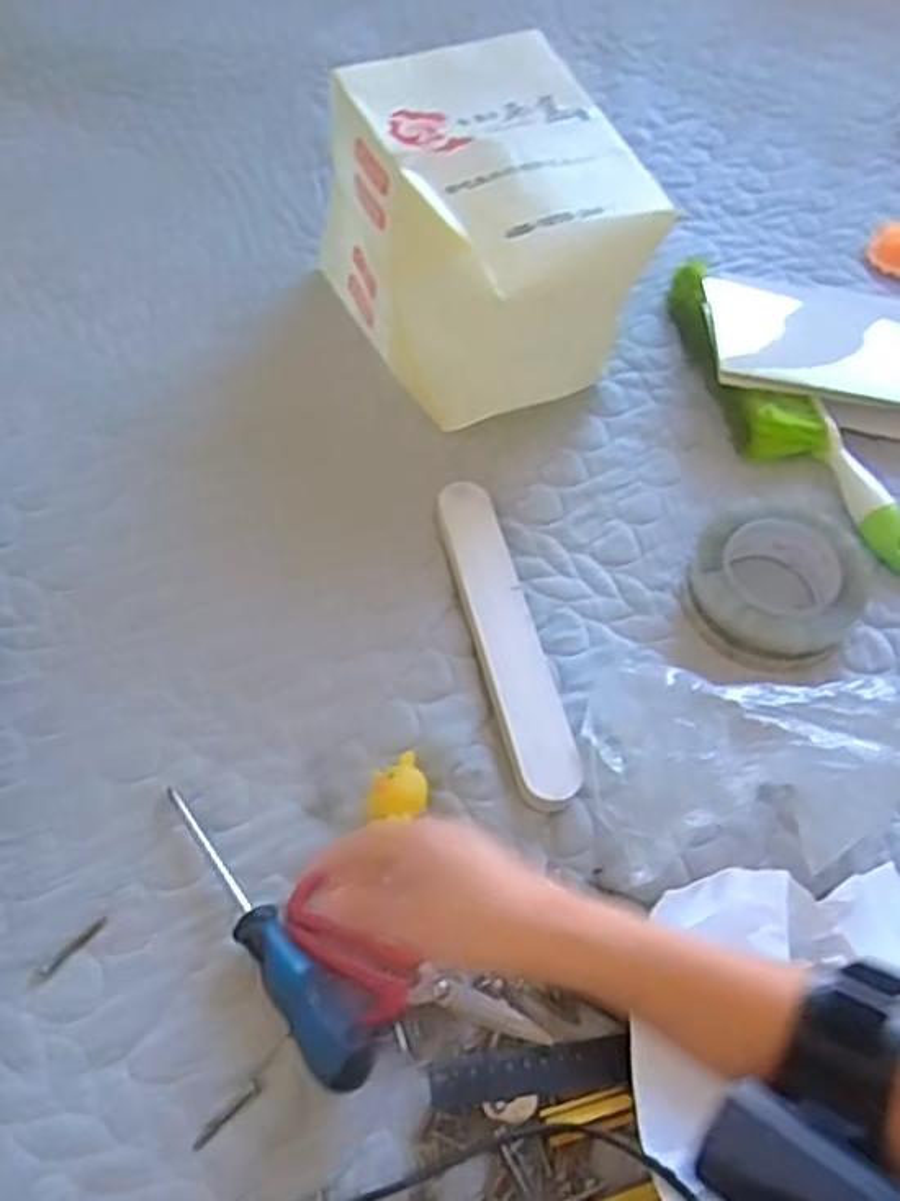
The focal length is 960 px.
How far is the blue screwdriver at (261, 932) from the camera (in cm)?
54.7
